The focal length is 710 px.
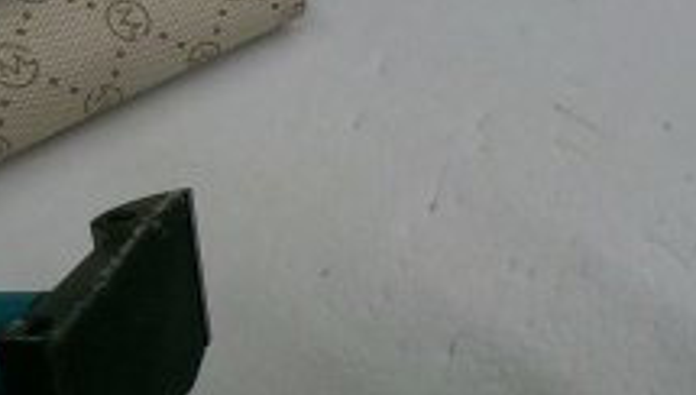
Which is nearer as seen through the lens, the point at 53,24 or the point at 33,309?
the point at 33,309

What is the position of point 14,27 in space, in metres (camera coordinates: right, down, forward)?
(-0.063, -0.032, 0.142)

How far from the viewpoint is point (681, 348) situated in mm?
127

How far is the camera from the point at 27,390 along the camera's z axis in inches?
2.61

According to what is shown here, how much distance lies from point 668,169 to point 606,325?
4.5 centimetres

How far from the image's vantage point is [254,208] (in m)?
0.15

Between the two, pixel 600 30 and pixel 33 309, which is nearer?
pixel 33 309

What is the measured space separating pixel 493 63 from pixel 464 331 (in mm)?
75

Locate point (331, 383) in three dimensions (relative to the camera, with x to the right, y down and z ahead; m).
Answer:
(-0.003, 0.033, 0.123)

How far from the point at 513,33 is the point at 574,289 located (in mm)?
75

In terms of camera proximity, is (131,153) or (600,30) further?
(600,30)

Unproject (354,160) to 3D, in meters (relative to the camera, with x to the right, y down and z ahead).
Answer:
(0.002, -0.008, 0.154)

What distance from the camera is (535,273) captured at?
137mm

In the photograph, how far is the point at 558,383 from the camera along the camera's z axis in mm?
123

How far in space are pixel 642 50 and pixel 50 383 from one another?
0.16 meters

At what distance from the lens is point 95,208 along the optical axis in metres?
0.14

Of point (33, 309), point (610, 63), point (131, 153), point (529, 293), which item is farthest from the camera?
point (610, 63)

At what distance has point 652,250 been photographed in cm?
14.0

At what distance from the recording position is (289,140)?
15.7 centimetres

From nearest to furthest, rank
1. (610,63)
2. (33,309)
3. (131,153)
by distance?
1. (33,309)
2. (131,153)
3. (610,63)

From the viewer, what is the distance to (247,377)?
0.404ft

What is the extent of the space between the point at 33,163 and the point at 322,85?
0.06 metres
